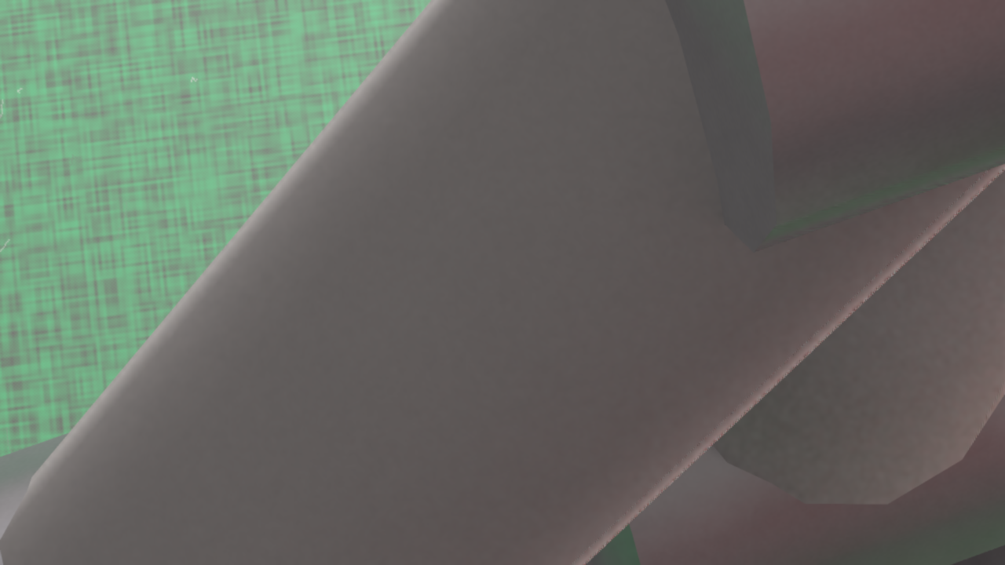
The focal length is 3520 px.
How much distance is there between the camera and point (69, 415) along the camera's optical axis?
0.840 m

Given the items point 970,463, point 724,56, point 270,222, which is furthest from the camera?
point 970,463

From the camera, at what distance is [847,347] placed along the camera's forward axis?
0.593m

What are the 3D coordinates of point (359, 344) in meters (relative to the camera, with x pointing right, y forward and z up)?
(-0.021, 0.510, -0.009)

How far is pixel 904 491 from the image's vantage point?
2.296 feet

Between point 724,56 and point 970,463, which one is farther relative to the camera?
point 970,463

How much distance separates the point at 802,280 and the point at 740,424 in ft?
0.594

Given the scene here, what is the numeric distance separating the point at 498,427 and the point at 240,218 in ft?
1.175

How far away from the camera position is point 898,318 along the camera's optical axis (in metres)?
0.574

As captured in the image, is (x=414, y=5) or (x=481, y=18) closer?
(x=481, y=18)

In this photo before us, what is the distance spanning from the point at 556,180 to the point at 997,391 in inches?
7.72

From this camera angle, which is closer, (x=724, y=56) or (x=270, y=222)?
(x=724, y=56)

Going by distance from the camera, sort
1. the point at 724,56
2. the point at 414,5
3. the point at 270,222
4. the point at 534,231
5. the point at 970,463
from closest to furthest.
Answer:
the point at 724,56
the point at 534,231
the point at 270,222
the point at 970,463
the point at 414,5

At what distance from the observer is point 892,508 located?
70.3 cm

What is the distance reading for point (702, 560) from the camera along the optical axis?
0.697 meters

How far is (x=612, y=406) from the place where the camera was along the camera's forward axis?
0.501 metres

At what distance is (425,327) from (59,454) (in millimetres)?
111

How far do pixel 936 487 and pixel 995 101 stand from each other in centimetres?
28.1

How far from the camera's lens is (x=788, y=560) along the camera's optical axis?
70.3 centimetres

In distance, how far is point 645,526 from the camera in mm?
690

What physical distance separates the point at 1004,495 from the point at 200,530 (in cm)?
22.4

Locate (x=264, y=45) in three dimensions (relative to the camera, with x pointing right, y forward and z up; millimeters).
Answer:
(-59, 872, 59)

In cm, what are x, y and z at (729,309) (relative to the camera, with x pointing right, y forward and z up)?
(3.1, 48.5, -0.4)
